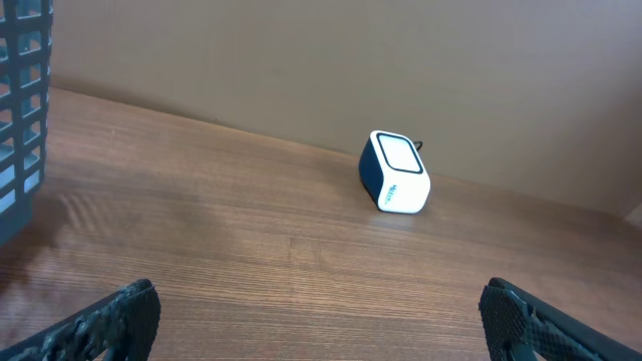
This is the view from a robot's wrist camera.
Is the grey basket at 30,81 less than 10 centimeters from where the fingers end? no
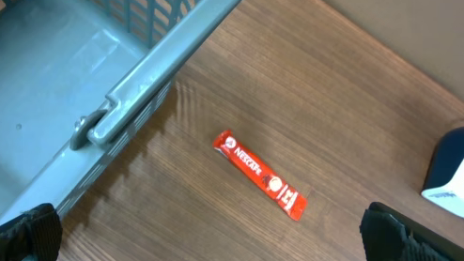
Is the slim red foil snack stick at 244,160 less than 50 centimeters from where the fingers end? yes
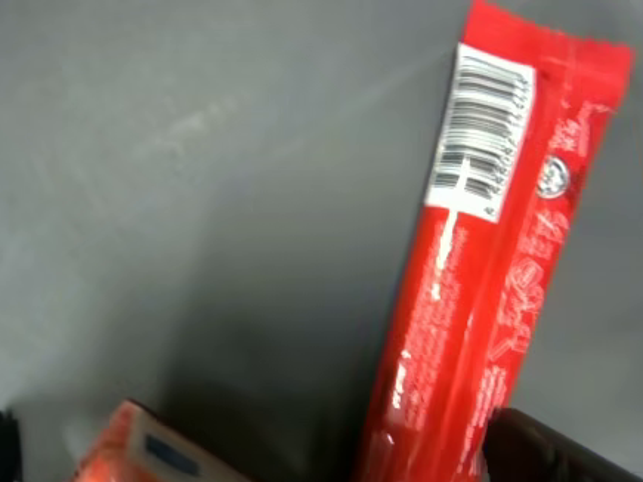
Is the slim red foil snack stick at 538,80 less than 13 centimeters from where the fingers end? yes
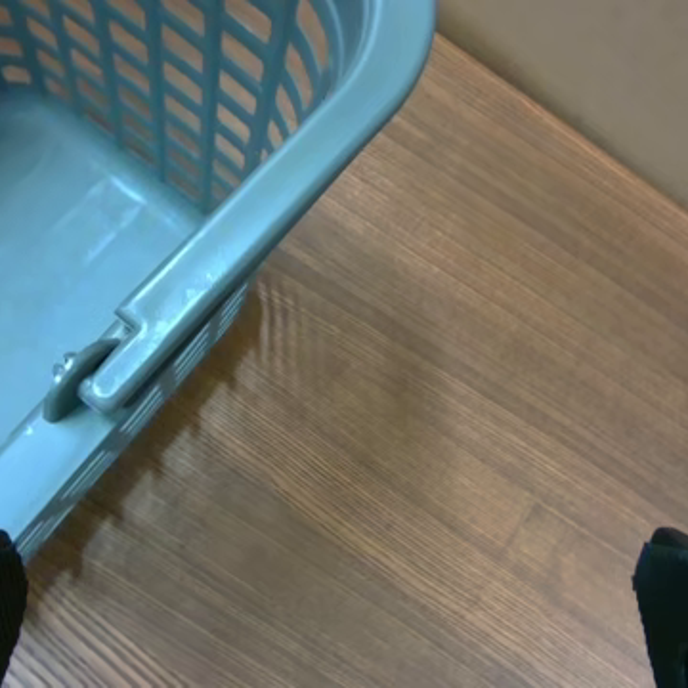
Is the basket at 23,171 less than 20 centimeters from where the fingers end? no
